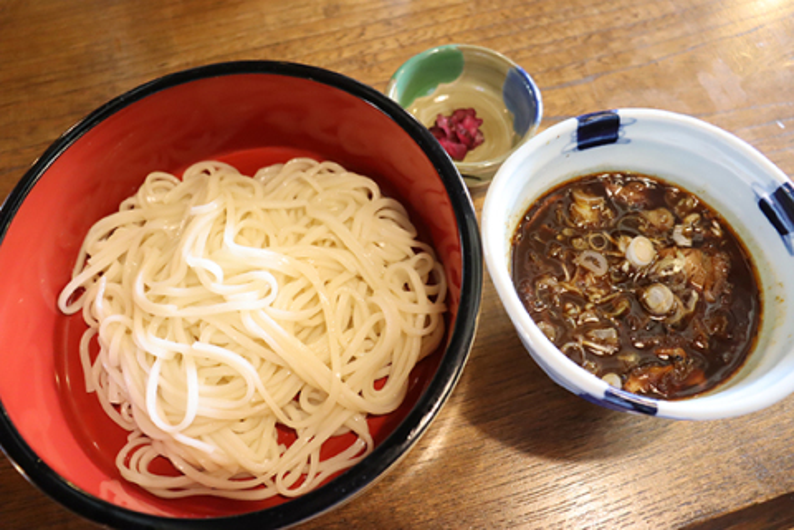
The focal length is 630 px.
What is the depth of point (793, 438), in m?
0.28
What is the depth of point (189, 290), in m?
0.29
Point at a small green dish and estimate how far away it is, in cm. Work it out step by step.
Pixel: (475, 91)
Edge pixels: (407, 60), (531, 136)
Size in pixels = sqrt((531 - 407)^2 + (136 - 60)^2) = 145 px
Real size ≈ 8.0 cm
Distance from the camera = focal length * real size / size in pixels = 630 * 8.0 / 145 = 34.8 cm
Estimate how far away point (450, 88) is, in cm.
36.1
